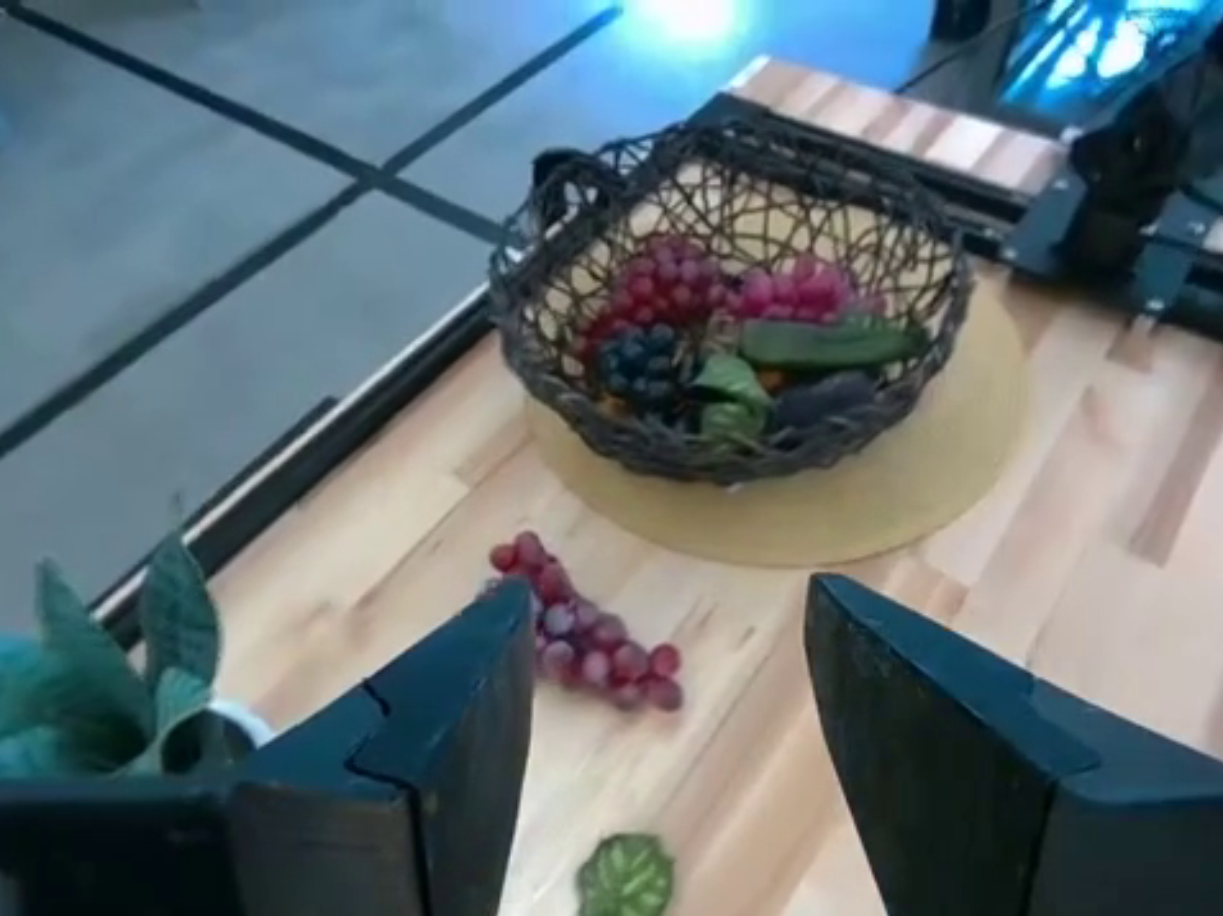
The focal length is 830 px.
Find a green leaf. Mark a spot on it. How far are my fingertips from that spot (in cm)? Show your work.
Where the fingertips would meet: pixel (669, 615), depth ~ 11.0 cm
Green leaf: pixel (626, 873), depth ~ 41.4 cm
Ahead = object depth - fingertip depth = 41.4 - 11.0 = 30.4 cm
Right of the fingertips ~ 0.7 cm
Down from the fingertips ~ 18.3 cm
Distance = sqrt(ahead**2 + right**2 + down**2) = sqrt(30.4**2 + 0.7**2 + 18.3**2) = 35.5 cm
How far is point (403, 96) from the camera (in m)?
2.522
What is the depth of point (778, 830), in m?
0.432
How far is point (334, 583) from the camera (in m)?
0.542
